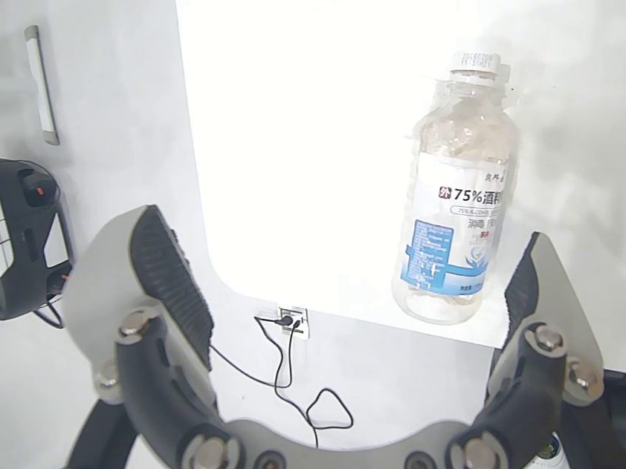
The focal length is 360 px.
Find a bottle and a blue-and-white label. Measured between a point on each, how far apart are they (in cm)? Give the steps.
Bottle: pixel (465, 142), depth ≈ 21.2 cm
Blue-and-white label: pixel (459, 197), depth ≈ 21.9 cm
Difference across the image ≈ 3.3 cm
Depth difference = 21.9 - 21.2 = 0.7 cm
Distance = sqrt(difference across the image^2 + depth difference^2) = sqrt(3.3^2 + 0.7^2) = 3.4 cm
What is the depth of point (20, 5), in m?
1.370
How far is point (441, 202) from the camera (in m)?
0.223
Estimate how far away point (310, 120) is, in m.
0.311
